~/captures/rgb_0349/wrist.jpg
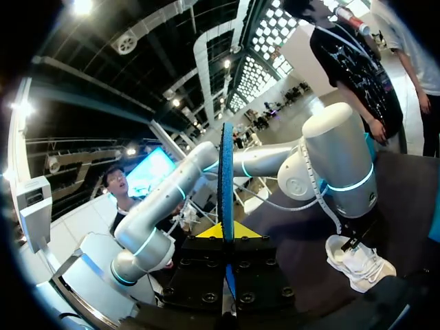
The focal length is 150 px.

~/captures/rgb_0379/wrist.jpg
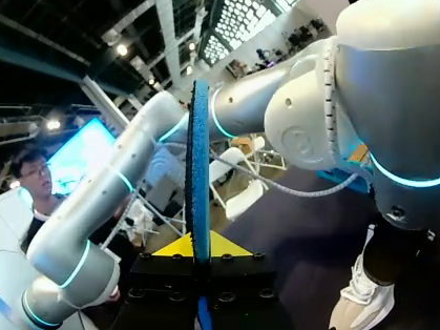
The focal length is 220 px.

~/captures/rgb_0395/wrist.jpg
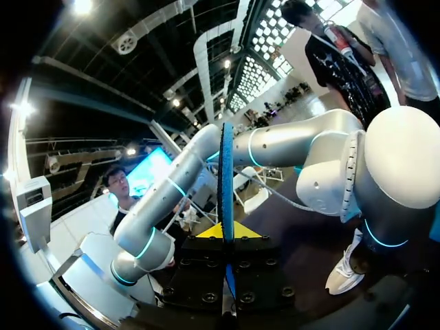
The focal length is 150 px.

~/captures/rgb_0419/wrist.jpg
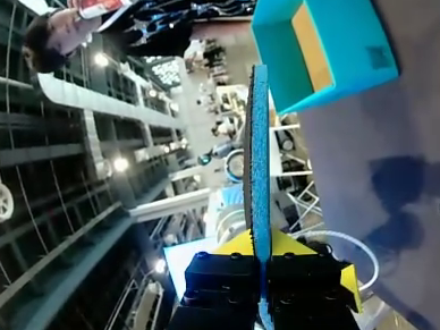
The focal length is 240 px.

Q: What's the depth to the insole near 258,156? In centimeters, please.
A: 9 centimeters
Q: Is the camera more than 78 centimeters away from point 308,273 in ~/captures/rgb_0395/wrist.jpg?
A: no
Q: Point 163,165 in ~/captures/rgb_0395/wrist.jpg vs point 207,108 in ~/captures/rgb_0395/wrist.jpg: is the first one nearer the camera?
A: yes
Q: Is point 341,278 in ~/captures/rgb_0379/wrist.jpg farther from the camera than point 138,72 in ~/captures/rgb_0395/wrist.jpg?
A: no
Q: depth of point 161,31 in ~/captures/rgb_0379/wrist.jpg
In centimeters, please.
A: 628 centimeters
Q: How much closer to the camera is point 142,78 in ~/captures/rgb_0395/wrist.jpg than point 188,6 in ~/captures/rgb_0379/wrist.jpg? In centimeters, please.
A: 233 centimeters
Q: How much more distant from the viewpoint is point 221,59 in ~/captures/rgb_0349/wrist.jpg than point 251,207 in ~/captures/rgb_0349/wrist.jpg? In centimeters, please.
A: 370 centimeters
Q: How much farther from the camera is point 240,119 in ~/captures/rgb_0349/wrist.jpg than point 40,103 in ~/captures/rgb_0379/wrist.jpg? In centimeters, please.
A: 275 centimeters
